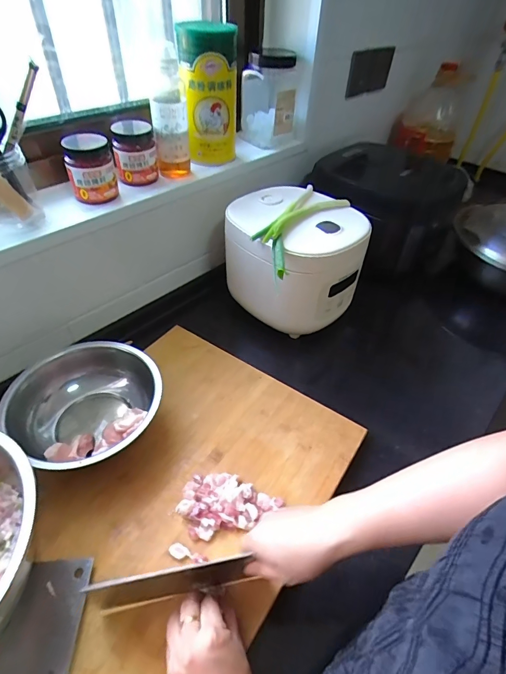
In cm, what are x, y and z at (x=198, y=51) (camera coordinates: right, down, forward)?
(-9.1, -47.6, 63.2)

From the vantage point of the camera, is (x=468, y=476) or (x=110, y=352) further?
(x=110, y=352)

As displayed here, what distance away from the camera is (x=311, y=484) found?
50.0 centimetres

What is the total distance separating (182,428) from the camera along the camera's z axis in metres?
0.555

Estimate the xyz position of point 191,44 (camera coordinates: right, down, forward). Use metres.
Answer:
(-0.102, -0.484, 0.626)

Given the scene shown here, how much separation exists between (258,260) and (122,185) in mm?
265

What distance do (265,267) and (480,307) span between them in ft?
1.873

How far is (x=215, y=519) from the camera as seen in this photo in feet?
1.487

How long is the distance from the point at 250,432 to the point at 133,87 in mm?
805

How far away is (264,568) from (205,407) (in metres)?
0.266

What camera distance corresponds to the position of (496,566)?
0.179m

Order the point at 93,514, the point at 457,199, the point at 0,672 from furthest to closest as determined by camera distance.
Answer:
the point at 457,199, the point at 93,514, the point at 0,672

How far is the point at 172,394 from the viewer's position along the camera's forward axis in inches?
23.58

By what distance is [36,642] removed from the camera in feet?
1.224

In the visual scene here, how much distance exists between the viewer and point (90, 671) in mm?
363

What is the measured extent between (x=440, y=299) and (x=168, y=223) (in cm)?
63.0

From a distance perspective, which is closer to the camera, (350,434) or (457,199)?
(350,434)

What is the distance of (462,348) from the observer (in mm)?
964

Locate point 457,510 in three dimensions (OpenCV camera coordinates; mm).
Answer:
(164, 139, 304)

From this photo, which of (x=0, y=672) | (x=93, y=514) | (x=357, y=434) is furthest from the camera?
(x=357, y=434)

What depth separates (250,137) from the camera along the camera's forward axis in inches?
34.72

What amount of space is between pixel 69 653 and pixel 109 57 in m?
0.935

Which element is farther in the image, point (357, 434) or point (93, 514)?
point (357, 434)
